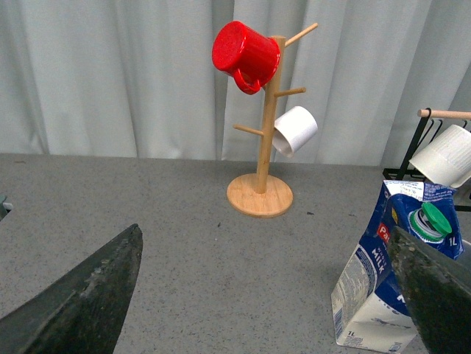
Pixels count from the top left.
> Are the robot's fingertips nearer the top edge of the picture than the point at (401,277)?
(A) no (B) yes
(B)
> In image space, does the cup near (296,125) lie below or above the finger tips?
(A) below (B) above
(B)
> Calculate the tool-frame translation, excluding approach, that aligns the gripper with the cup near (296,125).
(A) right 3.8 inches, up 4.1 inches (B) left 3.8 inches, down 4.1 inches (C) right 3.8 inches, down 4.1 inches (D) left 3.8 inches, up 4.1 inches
(C)
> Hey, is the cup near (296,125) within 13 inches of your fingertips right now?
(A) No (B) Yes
(A)
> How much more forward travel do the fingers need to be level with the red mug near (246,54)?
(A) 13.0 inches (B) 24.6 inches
(A)
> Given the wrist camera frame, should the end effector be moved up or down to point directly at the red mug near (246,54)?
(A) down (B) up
(B)
